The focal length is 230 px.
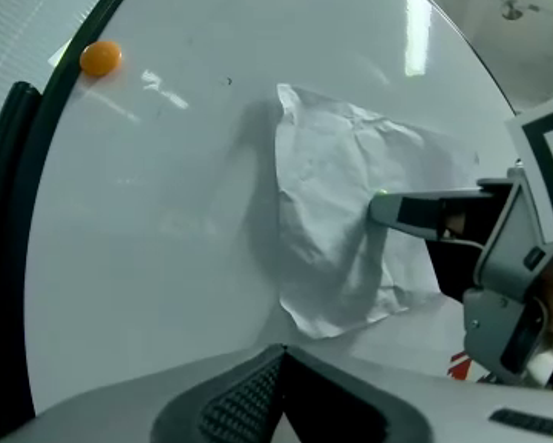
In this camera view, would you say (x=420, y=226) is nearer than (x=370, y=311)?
Yes

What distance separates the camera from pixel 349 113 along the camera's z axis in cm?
20.7

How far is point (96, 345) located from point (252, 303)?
0.353 ft

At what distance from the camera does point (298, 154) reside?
17.6 cm

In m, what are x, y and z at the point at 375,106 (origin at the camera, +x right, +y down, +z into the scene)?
(0.107, -0.125, 0.227)

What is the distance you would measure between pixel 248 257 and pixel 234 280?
0.73 inches

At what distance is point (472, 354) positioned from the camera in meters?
0.107

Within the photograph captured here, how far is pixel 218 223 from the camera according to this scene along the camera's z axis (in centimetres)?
15.2

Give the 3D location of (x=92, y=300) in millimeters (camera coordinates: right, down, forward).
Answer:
(-112, 47, 116)

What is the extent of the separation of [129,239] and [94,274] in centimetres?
3.1

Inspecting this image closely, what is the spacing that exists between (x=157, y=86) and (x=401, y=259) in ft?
0.870

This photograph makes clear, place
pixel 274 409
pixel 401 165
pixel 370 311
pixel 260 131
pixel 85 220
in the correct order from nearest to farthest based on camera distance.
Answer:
1. pixel 274 409
2. pixel 85 220
3. pixel 260 131
4. pixel 370 311
5. pixel 401 165

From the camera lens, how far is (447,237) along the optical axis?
0.129m

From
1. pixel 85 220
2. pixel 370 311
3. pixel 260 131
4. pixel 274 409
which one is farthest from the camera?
pixel 370 311

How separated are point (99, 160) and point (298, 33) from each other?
0.211m

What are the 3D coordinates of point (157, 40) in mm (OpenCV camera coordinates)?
(-91, -139, 142)

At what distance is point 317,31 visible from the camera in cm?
20.6

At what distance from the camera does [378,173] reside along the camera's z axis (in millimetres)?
217

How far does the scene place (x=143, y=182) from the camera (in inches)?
5.30

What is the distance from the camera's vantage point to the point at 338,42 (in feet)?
0.713

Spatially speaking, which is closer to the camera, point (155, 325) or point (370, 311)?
point (155, 325)

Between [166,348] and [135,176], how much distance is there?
0.112 meters

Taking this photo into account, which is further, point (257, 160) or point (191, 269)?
point (257, 160)
